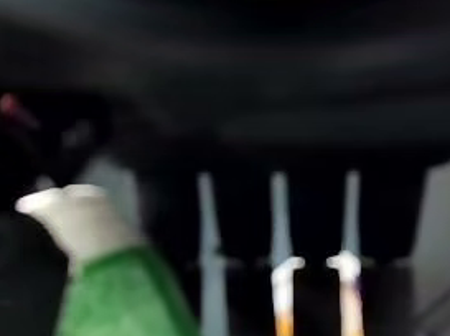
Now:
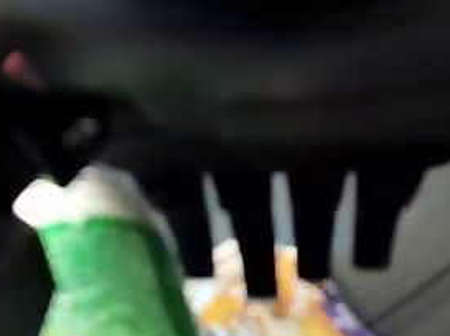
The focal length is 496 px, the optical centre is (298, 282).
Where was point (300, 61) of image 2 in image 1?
on the gripper
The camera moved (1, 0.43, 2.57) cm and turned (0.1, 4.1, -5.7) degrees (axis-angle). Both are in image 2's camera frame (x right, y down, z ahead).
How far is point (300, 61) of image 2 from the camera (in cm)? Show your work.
In image 1: it moves with the camera, so can't triangulate
Depth ≈ 5.5 cm
